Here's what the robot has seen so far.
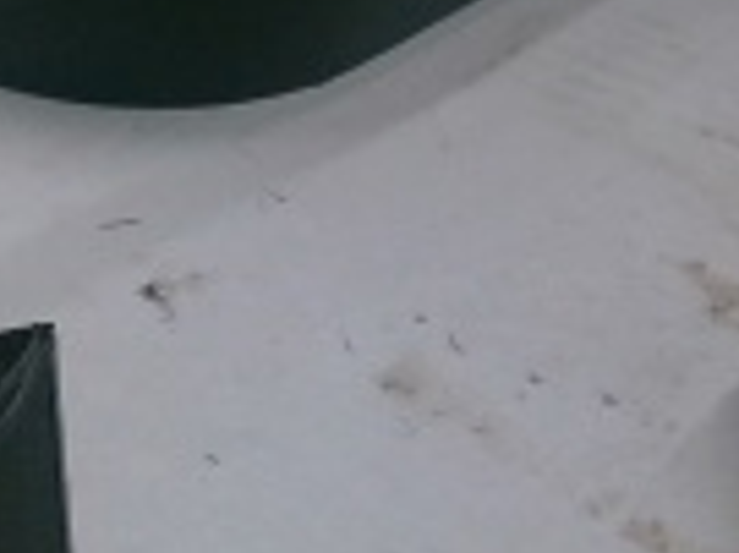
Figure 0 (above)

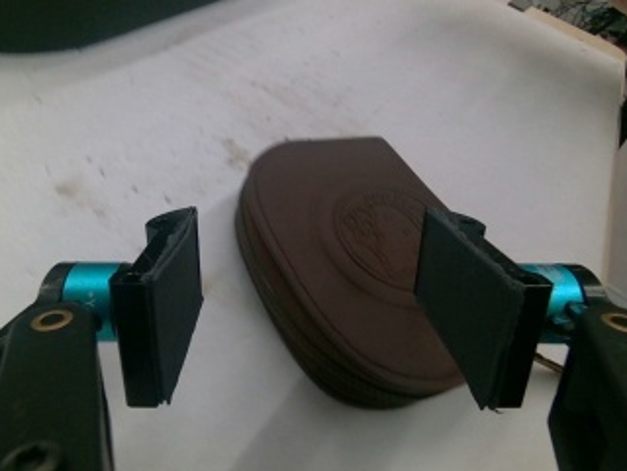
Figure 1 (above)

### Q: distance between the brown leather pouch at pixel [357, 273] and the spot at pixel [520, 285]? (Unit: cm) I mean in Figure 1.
6.9 cm.

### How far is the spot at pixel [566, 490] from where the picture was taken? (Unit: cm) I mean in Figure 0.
20.4 cm.

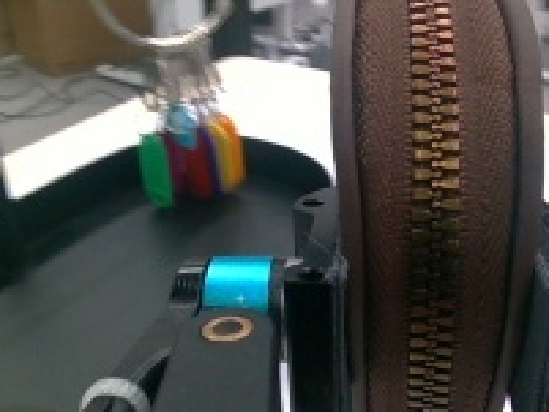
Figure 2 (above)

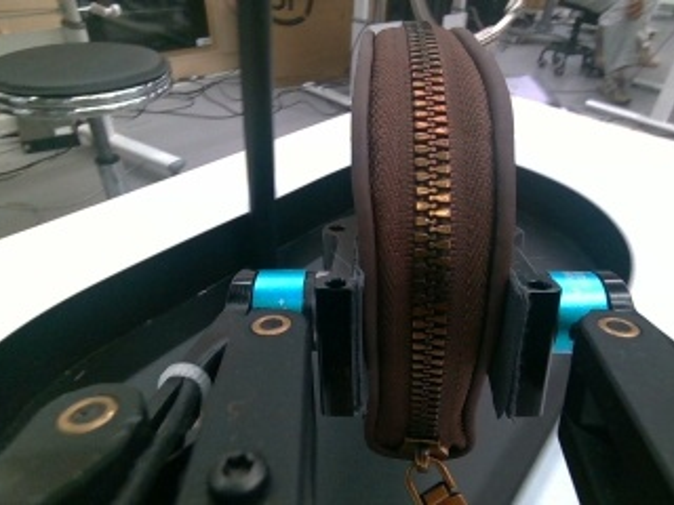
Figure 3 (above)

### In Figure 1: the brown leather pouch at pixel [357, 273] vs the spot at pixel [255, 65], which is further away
The spot at pixel [255, 65].

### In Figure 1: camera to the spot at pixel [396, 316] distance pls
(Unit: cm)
13.6 cm.

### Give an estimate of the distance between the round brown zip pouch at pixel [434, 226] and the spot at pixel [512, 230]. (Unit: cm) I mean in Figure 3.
1.5 cm.

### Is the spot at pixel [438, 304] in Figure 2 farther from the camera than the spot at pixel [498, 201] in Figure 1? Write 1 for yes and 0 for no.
0

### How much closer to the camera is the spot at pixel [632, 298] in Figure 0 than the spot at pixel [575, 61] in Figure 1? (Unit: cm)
16.3 cm.

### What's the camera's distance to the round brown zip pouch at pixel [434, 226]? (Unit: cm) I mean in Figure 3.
7.8 cm.

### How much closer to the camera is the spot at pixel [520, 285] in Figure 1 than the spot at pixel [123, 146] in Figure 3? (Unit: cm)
157.5 cm.

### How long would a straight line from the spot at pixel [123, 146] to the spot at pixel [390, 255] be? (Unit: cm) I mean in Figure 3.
177.7 cm.

